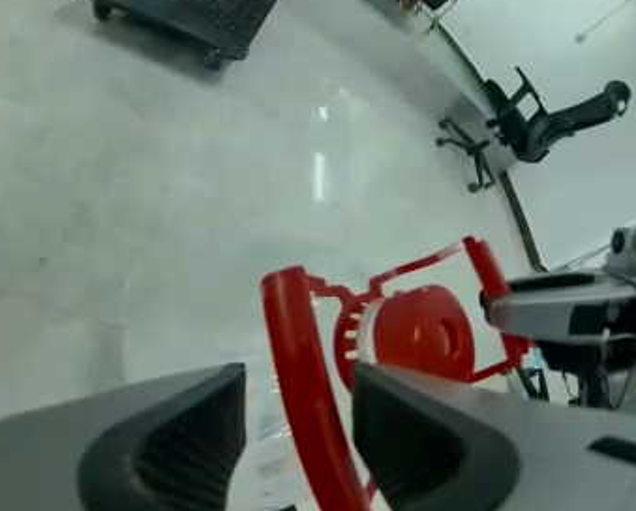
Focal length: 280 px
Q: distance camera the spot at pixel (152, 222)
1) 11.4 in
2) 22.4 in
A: 2) 22.4 in
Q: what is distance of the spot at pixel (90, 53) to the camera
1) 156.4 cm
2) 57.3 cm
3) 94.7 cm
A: 2) 57.3 cm
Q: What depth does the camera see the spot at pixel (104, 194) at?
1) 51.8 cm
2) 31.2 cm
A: 1) 51.8 cm
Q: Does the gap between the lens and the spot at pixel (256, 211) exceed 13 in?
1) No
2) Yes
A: 2) Yes
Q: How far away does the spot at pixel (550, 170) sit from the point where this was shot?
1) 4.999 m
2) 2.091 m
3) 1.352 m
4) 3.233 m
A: 2) 2.091 m
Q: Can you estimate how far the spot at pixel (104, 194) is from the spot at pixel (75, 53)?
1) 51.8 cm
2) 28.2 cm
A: 1) 51.8 cm
